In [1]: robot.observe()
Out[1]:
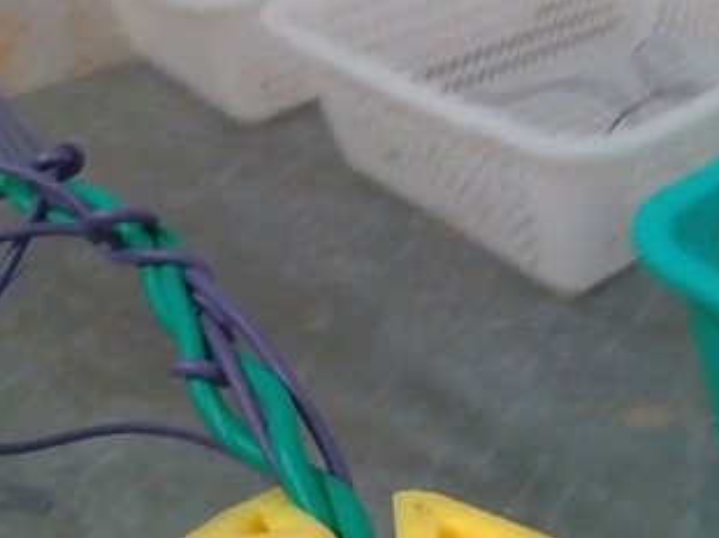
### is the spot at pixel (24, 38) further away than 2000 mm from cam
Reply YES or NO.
NO

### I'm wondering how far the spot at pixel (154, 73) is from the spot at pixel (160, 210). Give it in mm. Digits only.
215

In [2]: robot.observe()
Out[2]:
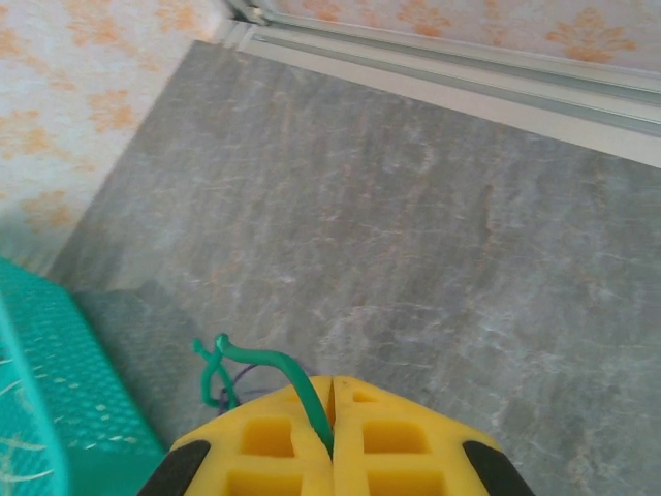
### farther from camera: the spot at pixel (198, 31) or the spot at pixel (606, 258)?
spot at pixel (198, 31)

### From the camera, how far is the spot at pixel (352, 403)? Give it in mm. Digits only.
77

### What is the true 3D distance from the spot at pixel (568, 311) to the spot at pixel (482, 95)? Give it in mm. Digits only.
160

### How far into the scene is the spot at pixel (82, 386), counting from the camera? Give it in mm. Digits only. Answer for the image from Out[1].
417

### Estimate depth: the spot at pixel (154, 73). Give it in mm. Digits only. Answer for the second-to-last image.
713

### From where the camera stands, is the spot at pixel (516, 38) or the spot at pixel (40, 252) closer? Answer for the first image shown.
spot at pixel (40, 252)

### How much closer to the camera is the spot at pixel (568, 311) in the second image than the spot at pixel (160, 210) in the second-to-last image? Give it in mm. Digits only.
328

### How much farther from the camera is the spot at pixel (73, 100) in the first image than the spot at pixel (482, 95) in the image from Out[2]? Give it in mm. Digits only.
399

